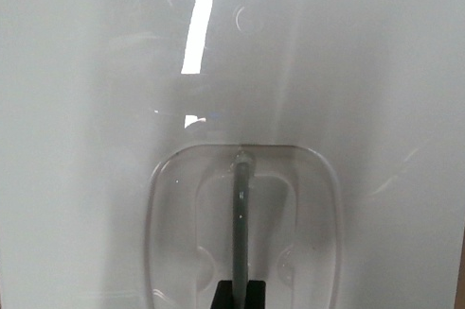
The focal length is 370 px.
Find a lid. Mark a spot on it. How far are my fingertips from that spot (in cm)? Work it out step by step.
Where the fingertips would meet: at (240, 303), depth ≈ 16.4 cm
Lid: at (181, 227), depth ≈ 20.7 cm
Ahead = object depth - fingertip depth = 20.7 - 16.4 = 4.3 cm
Right of the fingertips ≈ -3.6 cm
Down from the fingertips ≈ -2.7 cm
Distance = √(ahead² + right² + down²) = √(4.3² + (-3.6)² + (-2.7)²) = 6.2 cm
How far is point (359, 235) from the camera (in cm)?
22.5
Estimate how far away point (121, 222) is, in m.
0.202
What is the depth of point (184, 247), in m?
0.207
